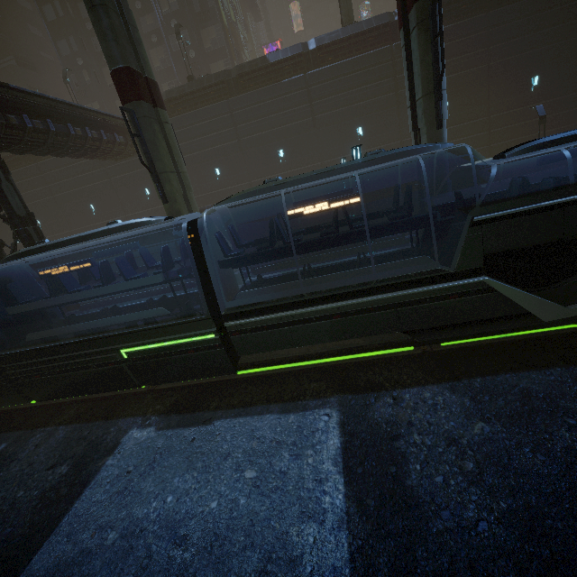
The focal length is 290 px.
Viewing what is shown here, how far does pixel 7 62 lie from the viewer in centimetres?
3341

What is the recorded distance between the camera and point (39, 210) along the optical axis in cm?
2675

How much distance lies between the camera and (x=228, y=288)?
983cm

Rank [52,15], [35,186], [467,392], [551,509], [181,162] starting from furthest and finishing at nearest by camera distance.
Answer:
[52,15]
[35,186]
[181,162]
[467,392]
[551,509]

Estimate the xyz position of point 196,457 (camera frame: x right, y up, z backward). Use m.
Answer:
(-2.44, -4.51, -7.70)

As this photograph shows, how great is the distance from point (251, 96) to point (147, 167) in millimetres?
14600

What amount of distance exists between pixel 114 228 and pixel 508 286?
1079 centimetres

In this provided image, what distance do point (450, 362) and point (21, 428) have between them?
51.1 feet

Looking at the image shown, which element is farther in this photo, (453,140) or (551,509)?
(453,140)

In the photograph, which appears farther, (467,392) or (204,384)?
(204,384)

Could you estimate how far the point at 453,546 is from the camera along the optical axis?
4727 mm

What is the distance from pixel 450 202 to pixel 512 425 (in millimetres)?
6128

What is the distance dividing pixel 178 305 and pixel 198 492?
204 inches

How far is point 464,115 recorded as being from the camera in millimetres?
20672

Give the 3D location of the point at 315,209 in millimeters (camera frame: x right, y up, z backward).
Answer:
(648, 1923, -7031)

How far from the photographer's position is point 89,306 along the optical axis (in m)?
11.5

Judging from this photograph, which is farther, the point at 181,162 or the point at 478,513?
the point at 181,162

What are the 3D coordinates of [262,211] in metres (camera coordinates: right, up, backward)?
(-2.18, 6.54, -24.48)

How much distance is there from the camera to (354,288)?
24.8 ft

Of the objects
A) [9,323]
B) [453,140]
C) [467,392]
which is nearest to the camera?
[467,392]

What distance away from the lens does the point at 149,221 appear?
8.53 meters

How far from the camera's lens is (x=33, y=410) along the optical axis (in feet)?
39.5

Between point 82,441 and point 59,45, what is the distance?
40.9 m
